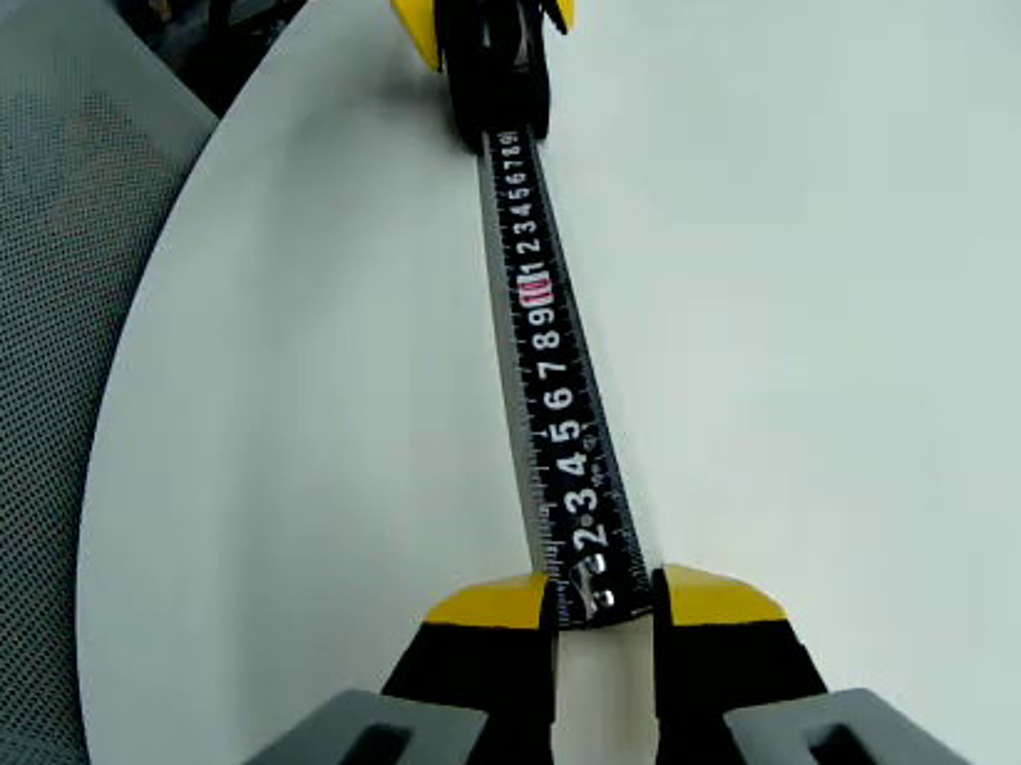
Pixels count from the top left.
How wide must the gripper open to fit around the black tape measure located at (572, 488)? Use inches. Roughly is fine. Maybe 1 in.
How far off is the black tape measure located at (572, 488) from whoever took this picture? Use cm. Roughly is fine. Approximately 13 cm.
